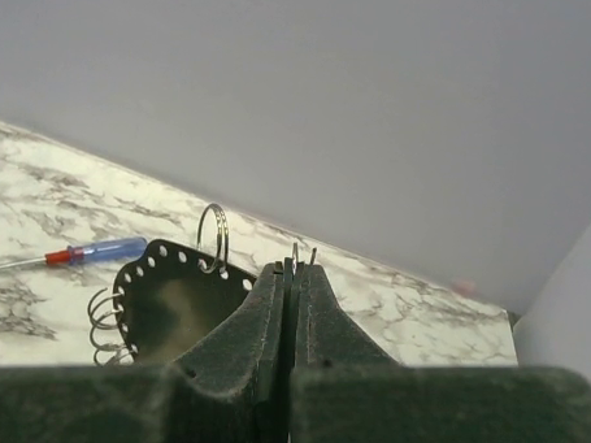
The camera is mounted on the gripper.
Q: camera to the surface at [30, 346] distance pls
A rough figure will do.
A: 21 in.
Q: Can you tell how far the surface at [13, 91] is from the camera? A rough figure will do.
A: 31 in.
Q: how far away is the surface at [560, 73] from the surface at [94, 53]
A rough figure will do.
A: 25 in.
Q: Is the surface at [560, 73] farther from the camera than the surface at [476, 282], or is it the other way around?
A: The surface at [476, 282].
Q: How far is the surface at [220, 74] from me, looking through this camera? A rough figure will do.
A: 28 in.
Q: What's the depth of the surface at [355, 304] in this frame? A rough figure will do.
A: 28 in.
Q: Estimate the true distance between the surface at [13, 91] and the surface at [220, 74]. A rough figure will do.
A: 13 in.
Q: How much distance separates the camera from the surface at [94, 53]? A rough figure will do.
A: 29 in.
